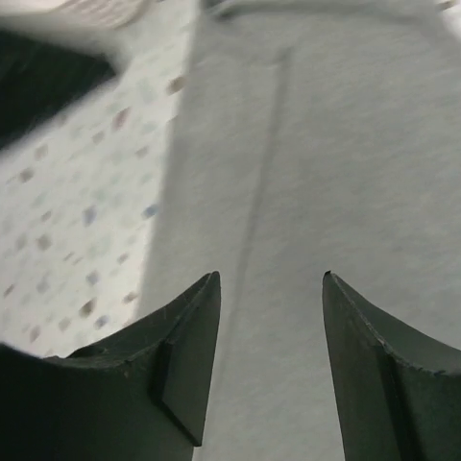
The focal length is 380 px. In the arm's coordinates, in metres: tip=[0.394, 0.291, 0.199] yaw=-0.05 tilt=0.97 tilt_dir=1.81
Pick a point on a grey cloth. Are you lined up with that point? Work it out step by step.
Grey cloth: pixel (348, 139)
Going straight down, the gripper lands at: (356, 265)
Error right in the image ~ -0.004 m
Error up in the image ~ 0.107 m
Image right, in the arm's axes = (cos(yaw), sin(yaw)) = (cos(-0.05), sin(-0.05)) = (0.999, -0.050)
Image up, in the arm's axes = (-sin(yaw), cos(yaw)) = (0.050, 0.999)
Move = error right * image right + error up * image up = -0.004 * (0.999, -0.050) + 0.107 * (0.050, 0.999) = (0.001, 0.107) m
Target = tip + move = (0.394, 0.291) + (0.001, 0.107) = (0.395, 0.398) m
Length of the move = sqrt(0.001**2 + 0.107**2) = 0.107 m
Lined up (within 0.02 m)? 0.107 >= 0.02, so no
